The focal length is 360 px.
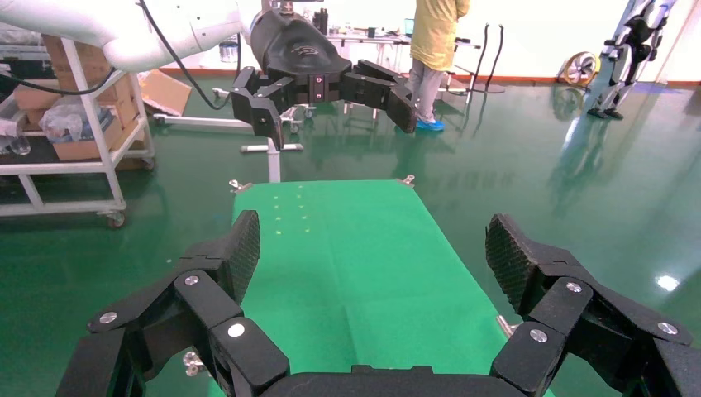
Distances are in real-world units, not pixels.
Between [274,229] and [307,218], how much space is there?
3.88 inches

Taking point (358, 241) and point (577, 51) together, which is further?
point (577, 51)

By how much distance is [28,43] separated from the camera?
1816 mm

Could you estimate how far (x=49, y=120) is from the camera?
158.4 centimetres

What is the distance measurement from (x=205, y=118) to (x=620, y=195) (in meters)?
3.151

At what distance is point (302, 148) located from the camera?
9.602 feet

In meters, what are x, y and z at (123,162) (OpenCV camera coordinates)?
(-1.490, -0.260, 2.326)

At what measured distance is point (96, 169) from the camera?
1.676 meters

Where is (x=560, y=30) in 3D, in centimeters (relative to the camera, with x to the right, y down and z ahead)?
(257.7, -213.4, 442.3)

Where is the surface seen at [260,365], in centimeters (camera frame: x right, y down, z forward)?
(-1.9, 3.4, 7.4)

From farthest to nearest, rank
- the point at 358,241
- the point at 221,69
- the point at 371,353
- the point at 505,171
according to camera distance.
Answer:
the point at 221,69 > the point at 505,171 > the point at 358,241 > the point at 371,353

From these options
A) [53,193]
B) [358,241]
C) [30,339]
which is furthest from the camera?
[53,193]

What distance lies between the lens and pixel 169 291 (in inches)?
3.96

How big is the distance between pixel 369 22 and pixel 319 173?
90.16 inches

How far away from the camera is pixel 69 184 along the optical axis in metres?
2.069

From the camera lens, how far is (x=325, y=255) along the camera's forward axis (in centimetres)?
88.4

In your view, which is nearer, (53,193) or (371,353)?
(371,353)

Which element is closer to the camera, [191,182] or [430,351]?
[430,351]

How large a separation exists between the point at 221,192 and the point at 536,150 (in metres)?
2.571

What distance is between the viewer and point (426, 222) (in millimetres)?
1013

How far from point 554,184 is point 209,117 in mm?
2709

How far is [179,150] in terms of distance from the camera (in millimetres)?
2567

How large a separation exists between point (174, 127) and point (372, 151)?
1632 mm
